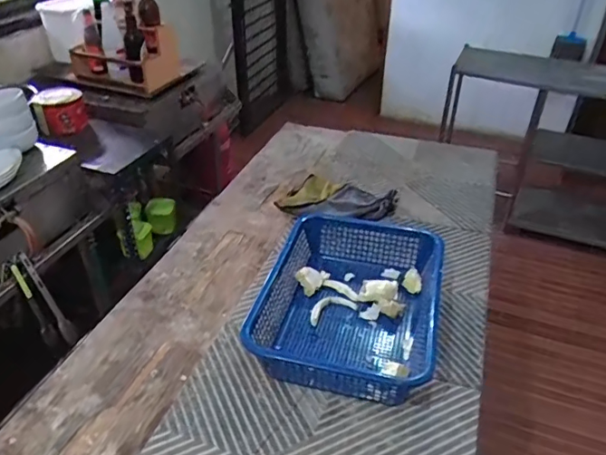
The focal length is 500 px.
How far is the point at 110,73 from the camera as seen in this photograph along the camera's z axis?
5.622 ft

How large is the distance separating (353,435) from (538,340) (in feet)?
5.290

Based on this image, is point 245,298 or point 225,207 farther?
point 225,207

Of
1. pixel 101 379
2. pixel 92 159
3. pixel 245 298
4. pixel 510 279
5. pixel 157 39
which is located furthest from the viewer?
pixel 510 279

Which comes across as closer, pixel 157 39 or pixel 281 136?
pixel 281 136

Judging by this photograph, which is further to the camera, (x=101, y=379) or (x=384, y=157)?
(x=384, y=157)

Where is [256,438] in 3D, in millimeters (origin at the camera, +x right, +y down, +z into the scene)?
(-59, 271, 650)

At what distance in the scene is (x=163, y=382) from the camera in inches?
28.41

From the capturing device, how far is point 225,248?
0.982m

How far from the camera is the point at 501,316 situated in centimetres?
209.0

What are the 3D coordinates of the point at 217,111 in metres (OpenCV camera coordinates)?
(-0.347, -0.474, 2.056)

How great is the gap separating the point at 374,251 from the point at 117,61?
4.052 ft

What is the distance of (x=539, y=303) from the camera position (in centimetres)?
221.8

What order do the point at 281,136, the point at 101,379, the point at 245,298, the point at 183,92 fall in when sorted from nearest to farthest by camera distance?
the point at 101,379, the point at 245,298, the point at 281,136, the point at 183,92

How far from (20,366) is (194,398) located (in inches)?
35.19

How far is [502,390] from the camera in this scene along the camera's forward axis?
1.824 metres

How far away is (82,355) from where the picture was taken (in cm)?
75.8

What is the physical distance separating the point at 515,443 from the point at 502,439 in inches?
1.71

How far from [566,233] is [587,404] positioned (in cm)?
95.3

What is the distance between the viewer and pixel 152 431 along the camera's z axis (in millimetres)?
661

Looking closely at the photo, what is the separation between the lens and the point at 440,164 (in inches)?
46.03

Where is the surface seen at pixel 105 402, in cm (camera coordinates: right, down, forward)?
(-27.3, 24.2, 69.8)

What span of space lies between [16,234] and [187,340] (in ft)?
2.384
